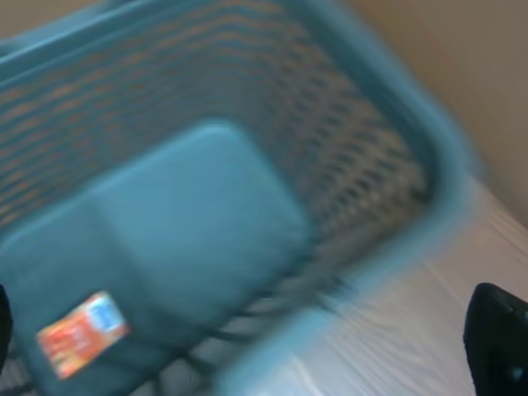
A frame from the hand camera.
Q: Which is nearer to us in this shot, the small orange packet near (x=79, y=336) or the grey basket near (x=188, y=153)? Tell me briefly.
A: Should be the small orange packet.
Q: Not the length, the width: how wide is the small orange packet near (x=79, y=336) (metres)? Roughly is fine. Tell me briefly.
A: Something like 0.05 m.
